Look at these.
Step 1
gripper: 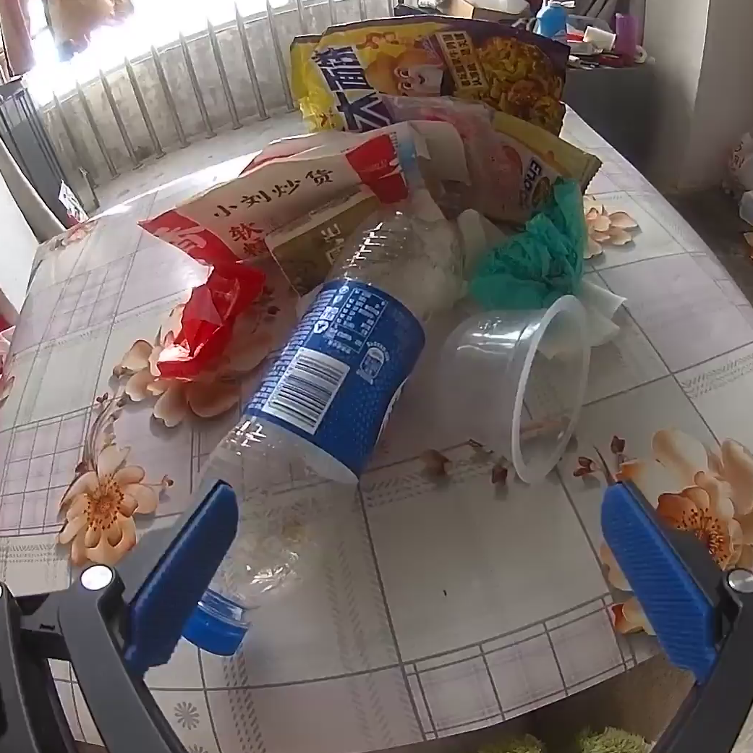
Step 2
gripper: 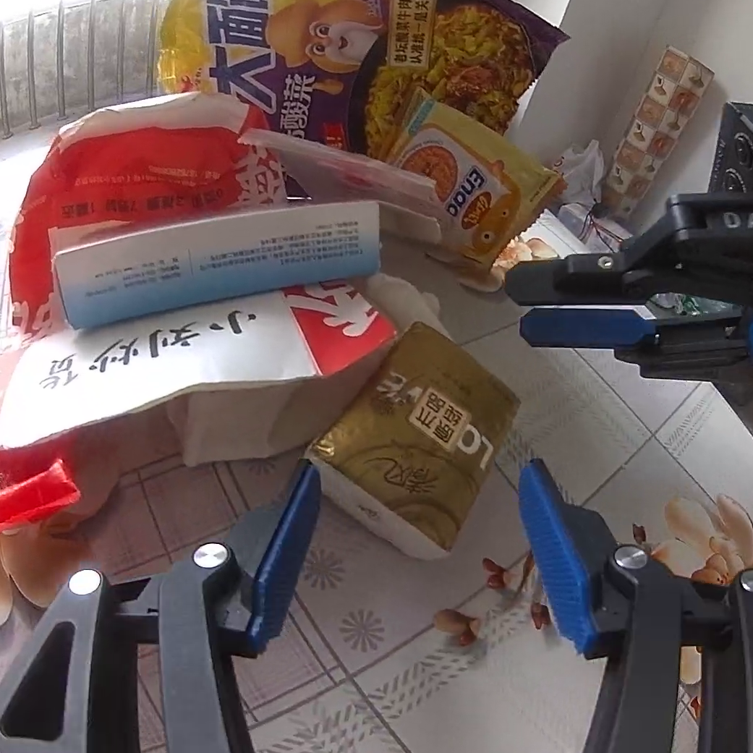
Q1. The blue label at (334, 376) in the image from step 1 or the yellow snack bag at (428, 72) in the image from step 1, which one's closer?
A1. Pretty sure it's the blue label.

